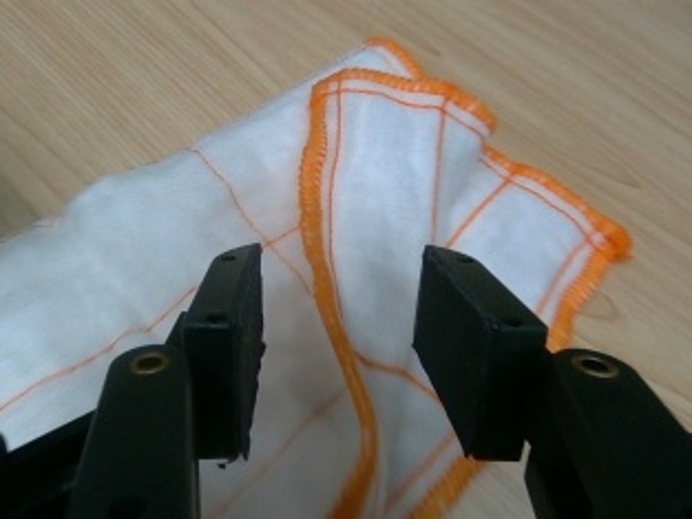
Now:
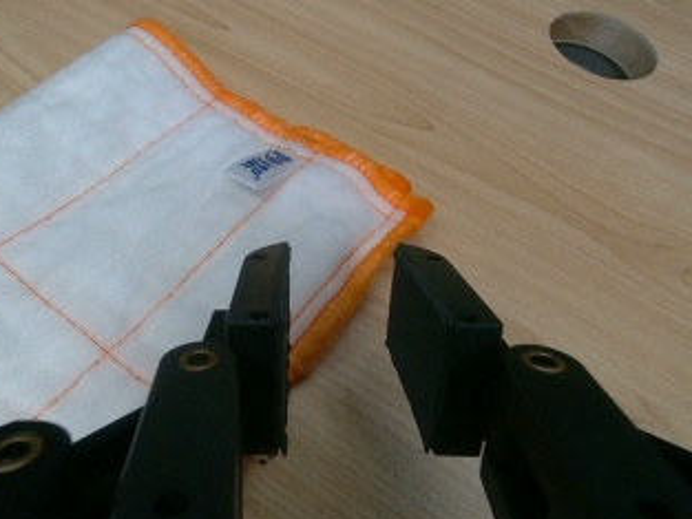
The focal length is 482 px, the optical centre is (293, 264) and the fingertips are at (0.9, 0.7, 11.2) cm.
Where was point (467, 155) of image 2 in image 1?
[672, 217]
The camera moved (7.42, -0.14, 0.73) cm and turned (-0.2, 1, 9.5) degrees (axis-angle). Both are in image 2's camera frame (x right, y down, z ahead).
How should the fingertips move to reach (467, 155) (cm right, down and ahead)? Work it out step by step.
Match in image 1: (672, 217)
Lens distortion: small
With the camera's turn undone = (672, 217) rotated by (0.2, -1, -9.5) degrees = (646, 155)
Shift in x = 646 - 467 = 179 px
Pixels from centre = 646 - 293 = 353 px
Depth = (focal length * move right - pixels from centre * move ahead) / shift = (482 * 7.42 - 353 * 0.73) / 179 = (3576.44 - 257.69) / 179 = 3318.75 / 179 = 18.5 cm
Right of the camera = (x - centre x) * depth / focal length = (467 - 293) * 18.5 / 482 = 6.7 cm
Down from the camera = (y - centre y) * depth / focal length = (155 - 264) * 18.5 / 482 = -4.2 cm
Offset = (right, down, depth) - fingertips = (6.7, -4.2, 18.5) - (0.9, 0.7, 11.2) = (5.8, -4.9, 7.3) cm
Would the fingertips close on that exact spot? no
